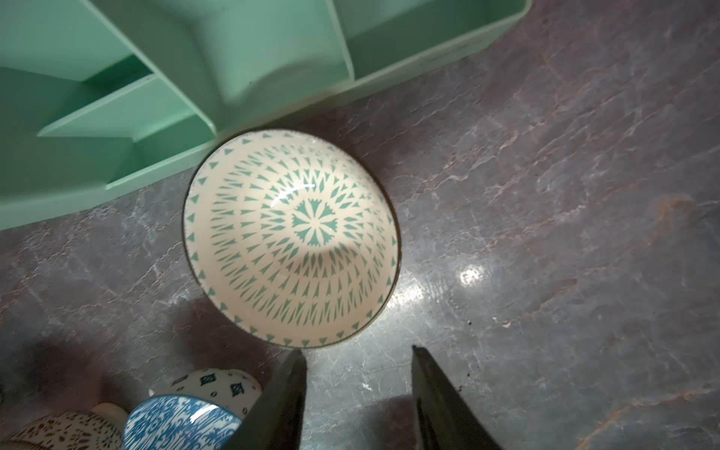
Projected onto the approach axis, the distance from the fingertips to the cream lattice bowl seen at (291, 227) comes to 10.2 cm.
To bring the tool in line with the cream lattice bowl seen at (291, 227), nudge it left.
